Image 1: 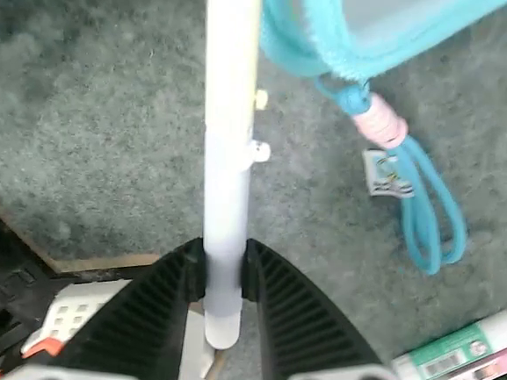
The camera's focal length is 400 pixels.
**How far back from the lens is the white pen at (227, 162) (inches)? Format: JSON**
{"estimate_in": 4.3}

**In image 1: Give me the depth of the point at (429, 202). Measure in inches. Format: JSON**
{"estimate_in": 9.1}

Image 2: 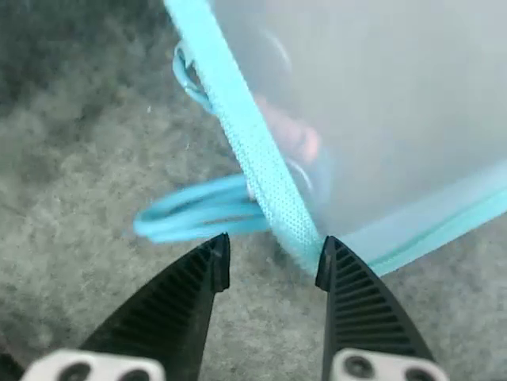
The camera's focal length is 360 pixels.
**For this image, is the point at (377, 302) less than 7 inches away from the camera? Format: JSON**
{"estimate": true}

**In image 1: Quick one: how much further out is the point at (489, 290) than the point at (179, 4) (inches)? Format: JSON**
{"estimate_in": 2.5}

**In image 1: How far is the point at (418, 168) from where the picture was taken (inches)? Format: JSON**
{"estimate_in": 8.8}

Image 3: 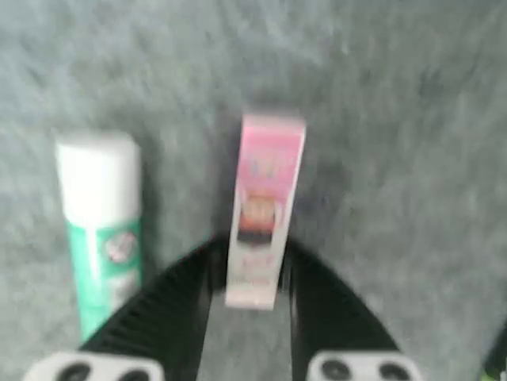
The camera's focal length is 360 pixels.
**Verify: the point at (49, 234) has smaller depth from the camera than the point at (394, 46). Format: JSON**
{"estimate": false}

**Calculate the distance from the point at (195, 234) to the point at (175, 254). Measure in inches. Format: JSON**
{"estimate_in": 0.4}

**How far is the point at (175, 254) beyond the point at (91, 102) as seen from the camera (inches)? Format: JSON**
{"estimate_in": 0.8}

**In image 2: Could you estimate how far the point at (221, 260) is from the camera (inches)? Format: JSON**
{"estimate_in": 4.7}

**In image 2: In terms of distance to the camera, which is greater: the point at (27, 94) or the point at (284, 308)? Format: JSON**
{"estimate": "point at (284, 308)"}

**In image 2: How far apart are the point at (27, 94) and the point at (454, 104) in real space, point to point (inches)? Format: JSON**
{"estimate_in": 6.7}

